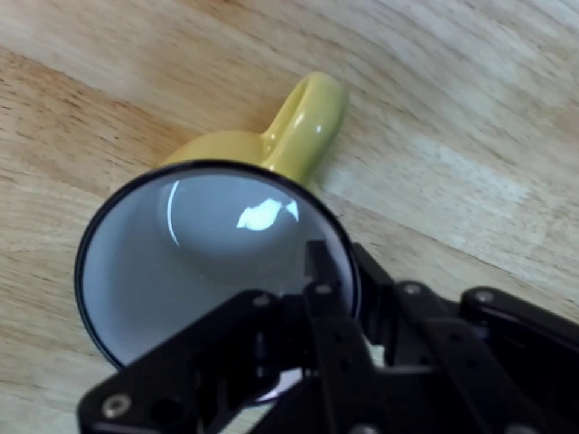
### Find the distance between point (17, 64) and the camera. (in centimeters) Format: JSON
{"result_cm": 19.3}

### distance from camera to point (364, 170), in centimeters? Format: JSON
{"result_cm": 22.6}

### Which sits closer to the camera, point (350, 114) or point (531, 310), in this frame? Format: JSON
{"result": "point (531, 310)"}

